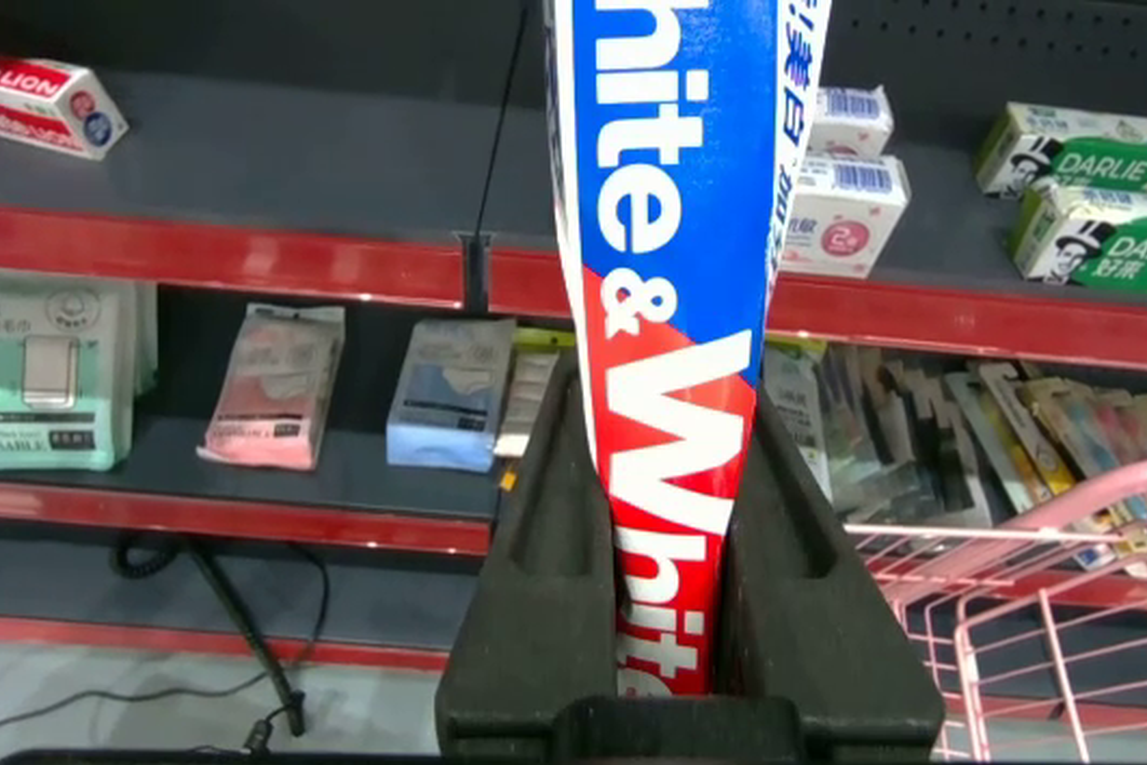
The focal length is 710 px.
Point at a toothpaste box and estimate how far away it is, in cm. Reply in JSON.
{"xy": [33, 100], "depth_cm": 39.8}
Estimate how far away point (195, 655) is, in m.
1.116
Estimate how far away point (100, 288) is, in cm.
71.7
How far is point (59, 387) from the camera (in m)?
0.705
